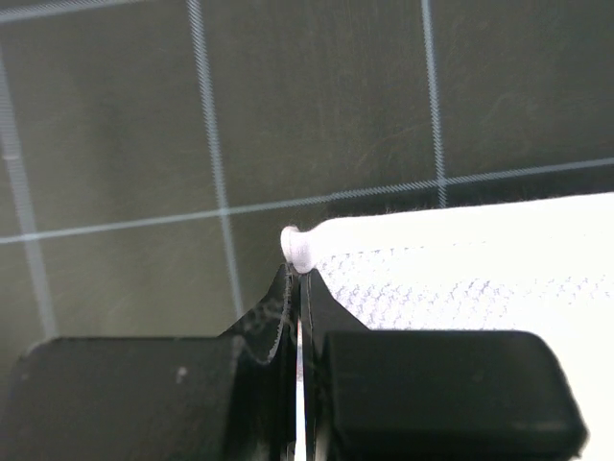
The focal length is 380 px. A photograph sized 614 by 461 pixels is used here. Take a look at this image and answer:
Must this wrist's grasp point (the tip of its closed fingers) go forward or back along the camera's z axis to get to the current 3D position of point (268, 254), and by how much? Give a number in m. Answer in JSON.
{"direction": "forward", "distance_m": 0.040}

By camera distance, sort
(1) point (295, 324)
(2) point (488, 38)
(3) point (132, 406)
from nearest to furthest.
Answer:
(3) point (132, 406), (1) point (295, 324), (2) point (488, 38)

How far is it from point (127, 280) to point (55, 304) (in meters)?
0.04

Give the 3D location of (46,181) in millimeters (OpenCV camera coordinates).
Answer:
(-133, -26, 190)

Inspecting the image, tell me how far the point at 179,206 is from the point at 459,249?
13.6 cm

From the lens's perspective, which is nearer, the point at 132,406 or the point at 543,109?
the point at 132,406

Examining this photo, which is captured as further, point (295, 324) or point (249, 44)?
point (249, 44)

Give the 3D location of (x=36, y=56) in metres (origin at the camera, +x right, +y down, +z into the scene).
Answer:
(-0.133, -0.086, 0.183)

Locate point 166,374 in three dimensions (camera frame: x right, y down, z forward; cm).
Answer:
(-1.2, 1.2, 3.2)

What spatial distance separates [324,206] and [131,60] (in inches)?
4.63

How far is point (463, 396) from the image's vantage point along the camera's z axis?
3.1cm

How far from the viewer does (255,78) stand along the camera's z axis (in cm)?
18.0

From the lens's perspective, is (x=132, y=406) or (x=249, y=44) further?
(x=249, y=44)

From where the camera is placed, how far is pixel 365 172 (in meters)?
0.18

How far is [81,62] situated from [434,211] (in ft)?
0.61

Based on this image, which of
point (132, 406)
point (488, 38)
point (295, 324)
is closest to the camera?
point (132, 406)

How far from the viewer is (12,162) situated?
19.0 cm

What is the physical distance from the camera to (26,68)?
184 mm

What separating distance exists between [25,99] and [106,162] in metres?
0.05

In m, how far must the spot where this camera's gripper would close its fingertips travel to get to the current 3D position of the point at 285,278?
0.02

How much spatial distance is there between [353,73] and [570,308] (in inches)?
5.97

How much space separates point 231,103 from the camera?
182 mm

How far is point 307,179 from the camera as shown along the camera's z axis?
18.4 centimetres

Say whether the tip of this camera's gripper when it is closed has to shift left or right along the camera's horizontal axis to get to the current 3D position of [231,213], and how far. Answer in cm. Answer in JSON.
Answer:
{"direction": "left", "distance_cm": 3.5}

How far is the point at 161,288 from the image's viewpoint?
19.4cm

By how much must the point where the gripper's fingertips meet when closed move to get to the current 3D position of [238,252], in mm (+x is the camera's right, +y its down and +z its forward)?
(-32, -8, 41)

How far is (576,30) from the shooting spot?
17.1cm
